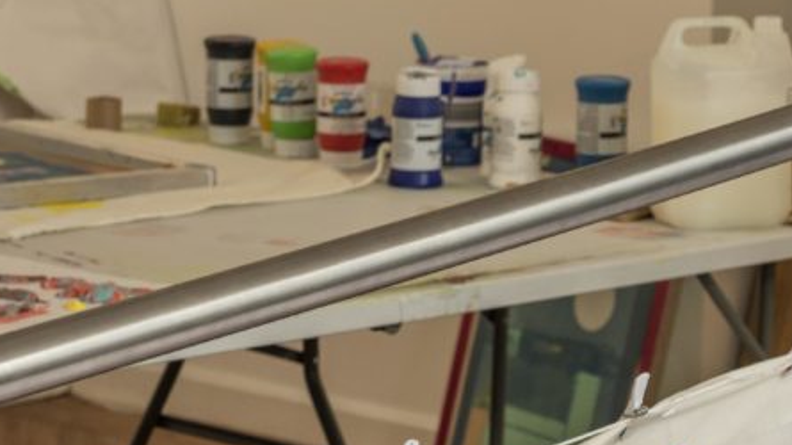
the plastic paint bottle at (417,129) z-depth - 4.7 meters
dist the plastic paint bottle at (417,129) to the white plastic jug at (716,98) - 0.4 meters
